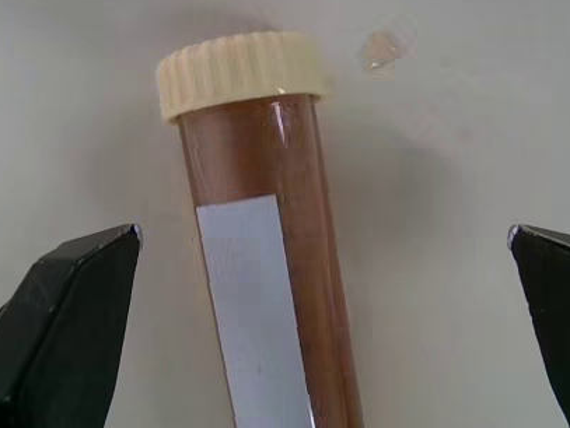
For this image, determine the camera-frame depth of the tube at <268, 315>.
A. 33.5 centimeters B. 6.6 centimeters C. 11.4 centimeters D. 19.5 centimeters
C. 11.4 centimeters
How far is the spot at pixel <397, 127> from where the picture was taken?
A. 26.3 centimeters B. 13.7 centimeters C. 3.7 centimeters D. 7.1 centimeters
B. 13.7 centimeters
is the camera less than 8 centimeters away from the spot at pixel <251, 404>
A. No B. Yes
A. No
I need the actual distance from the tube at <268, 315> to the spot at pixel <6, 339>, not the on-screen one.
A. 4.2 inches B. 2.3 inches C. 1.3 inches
B. 2.3 inches
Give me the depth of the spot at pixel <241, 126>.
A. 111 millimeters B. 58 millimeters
A. 111 millimeters
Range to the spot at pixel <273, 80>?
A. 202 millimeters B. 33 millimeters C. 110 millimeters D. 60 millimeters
C. 110 millimeters
